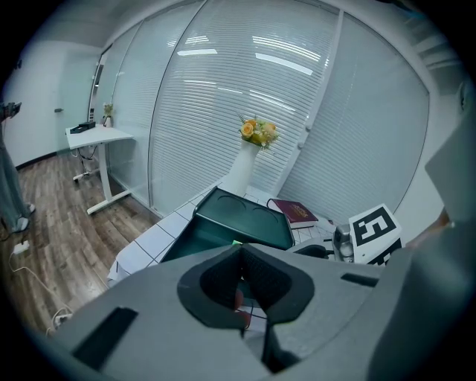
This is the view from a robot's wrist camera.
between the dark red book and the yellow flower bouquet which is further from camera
The more distant is the dark red book.
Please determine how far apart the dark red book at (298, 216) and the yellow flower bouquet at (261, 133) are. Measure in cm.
Somewhere around 36.4 cm.
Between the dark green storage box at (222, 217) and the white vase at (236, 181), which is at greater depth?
The white vase, I'd say.
